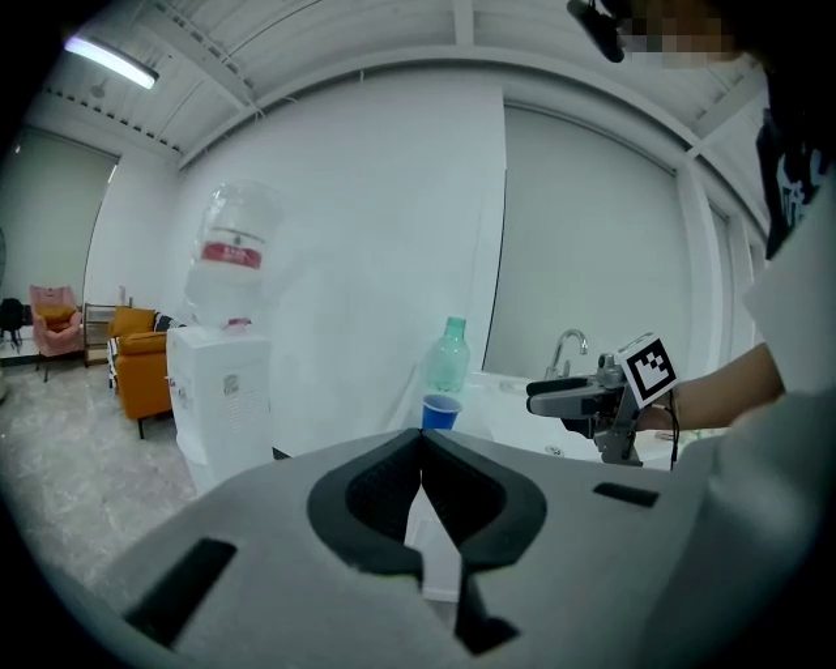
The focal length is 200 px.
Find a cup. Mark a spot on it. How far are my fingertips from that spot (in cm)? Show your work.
Where the fingertips would meet: pixel (432, 423), depth ≈ 11.0 cm
Cup: pixel (440, 414), depth ≈ 31.8 cm
Ahead = object depth − fingertip depth = 31.8 − 11.0 = 20.8 cm
Right of the fingertips ≈ 2.9 cm
Down from the fingertips ≈ 8.5 cm
Total distance = √(ahead² + right² + down²) = √(20.8² + 2.9² + 8.5²) = 22.7 cm
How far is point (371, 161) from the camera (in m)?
0.795
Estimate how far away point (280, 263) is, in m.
0.892
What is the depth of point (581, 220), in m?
0.779
